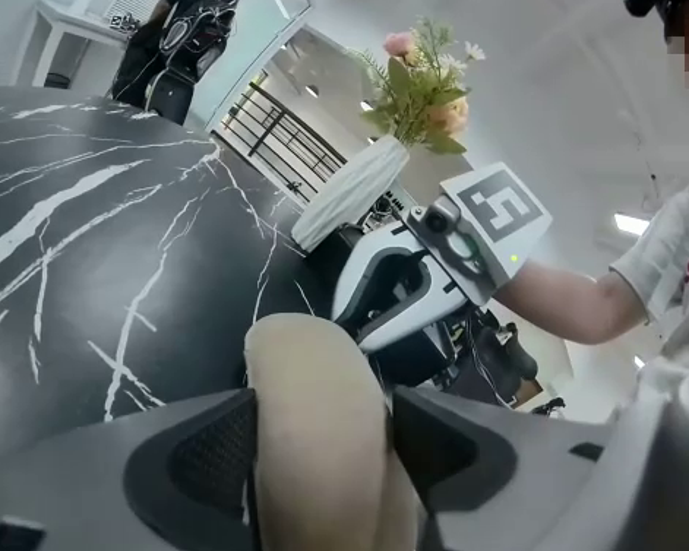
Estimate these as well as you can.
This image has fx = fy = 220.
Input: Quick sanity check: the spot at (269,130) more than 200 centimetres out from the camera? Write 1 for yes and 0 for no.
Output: 1
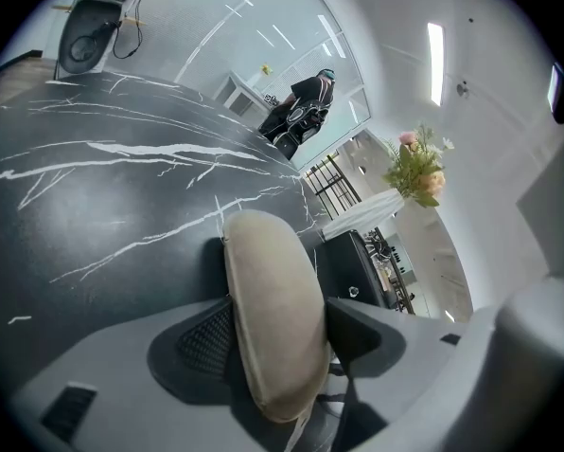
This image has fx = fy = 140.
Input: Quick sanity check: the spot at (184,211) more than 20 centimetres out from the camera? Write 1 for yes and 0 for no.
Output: 0
